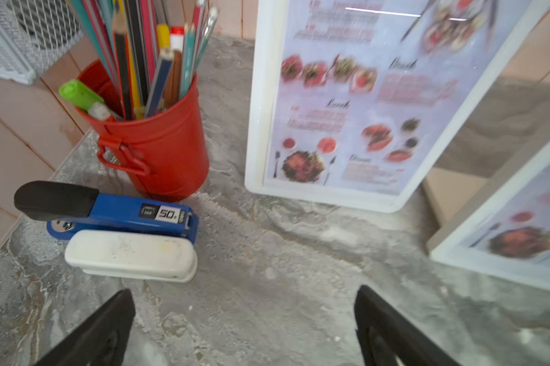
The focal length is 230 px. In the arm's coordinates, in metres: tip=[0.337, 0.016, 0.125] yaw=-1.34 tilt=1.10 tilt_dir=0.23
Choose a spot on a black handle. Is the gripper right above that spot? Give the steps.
Black handle: at (57, 200)
Spot straight below the gripper: (243, 320)
Error right in the picture ≈ -0.156 m
Error up in the picture ≈ 0.077 m
Picture right, in the arm's axes = (cos(yaw), sin(yaw)) = (cos(-1.34), sin(-1.34)) = (0.229, -0.973)
Picture up, in the arm's axes = (-sin(yaw), cos(yaw)) = (0.973, 0.229)
Move = error right * picture right + error up * picture up = -0.156 * (0.229, -0.973) + 0.077 * (0.973, 0.229) = (0.039, 0.169) m
Goal = tip + move = (0.337, 0.016) + (0.039, 0.169) = (0.376, 0.185) m
Length of the move = sqrt(0.039^2 + 0.169^2) = 0.173 m
Lined up (within 0.02 m)? 0.173 >= 0.02, so no
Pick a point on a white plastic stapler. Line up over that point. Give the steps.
White plastic stapler: at (132, 253)
Spot straight below the gripper: (243, 320)
Error right in the picture ≈ -0.089 m
Error up in the picture ≈ 0.040 m
Picture right, in the arm's axes = (cos(yaw), sin(yaw)) = (cos(-1.34), sin(-1.34)) = (0.229, -0.973)
Picture up, in the arm's axes = (-sin(yaw), cos(yaw)) = (0.973, 0.229)
Move = error right * picture right + error up * picture up = -0.089 * (0.229, -0.973) + 0.040 * (0.973, 0.229) = (0.019, 0.096) m
Goal = tip + move = (0.337, 0.016) + (0.019, 0.096) = (0.356, 0.112) m
Length of the move = sqrt(0.019^2 + 0.096^2) = 0.098 m
Lined up before the move (within 0.02 m)? 0.098 >= 0.02, so no
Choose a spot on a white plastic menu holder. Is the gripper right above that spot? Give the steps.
White plastic menu holder: at (262, 102)
Spot straight below the gripper: (243, 320)
Error right in the picture ≈ 0.016 m
Error up in the picture ≈ 0.138 m
Picture right, in the arm's axes = (cos(yaw), sin(yaw)) = (cos(-1.34), sin(-1.34)) = (0.229, -0.973)
Picture up, in the arm's axes = (-sin(yaw), cos(yaw)) = (0.973, 0.229)
Move = error right * picture right + error up * picture up = 0.016 * (0.229, -0.973) + 0.138 * (0.973, 0.229) = (0.138, 0.016) m
Goal = tip + move = (0.337, 0.016) + (0.138, 0.016) = (0.475, 0.032) m
Length of the move = sqrt(0.138^2 + 0.016^2) = 0.139 m
Lined up (within 0.02 m)? 0.139 >= 0.02, so no
